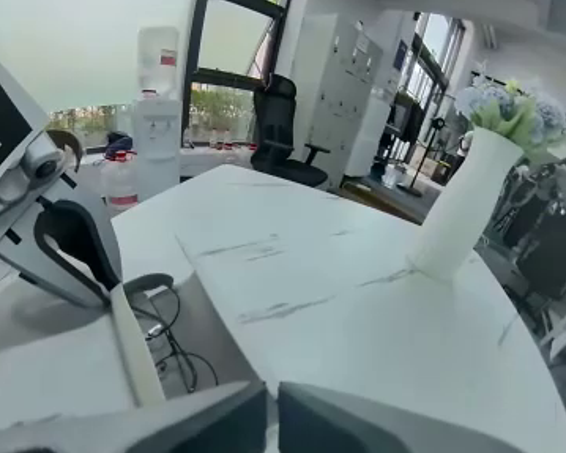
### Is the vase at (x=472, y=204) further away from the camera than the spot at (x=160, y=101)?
no

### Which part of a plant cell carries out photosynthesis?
the chloroplast

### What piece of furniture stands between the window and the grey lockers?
chair

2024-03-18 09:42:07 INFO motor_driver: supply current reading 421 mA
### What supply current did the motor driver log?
The motor driver logged a supply current of 421 mA.

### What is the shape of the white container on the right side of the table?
tall and curved

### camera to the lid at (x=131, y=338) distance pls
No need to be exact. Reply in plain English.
Relative to the camera, the lid at (x=131, y=338) sits at a depth of 15 cm.

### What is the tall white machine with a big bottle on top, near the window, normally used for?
dispensing drinking water

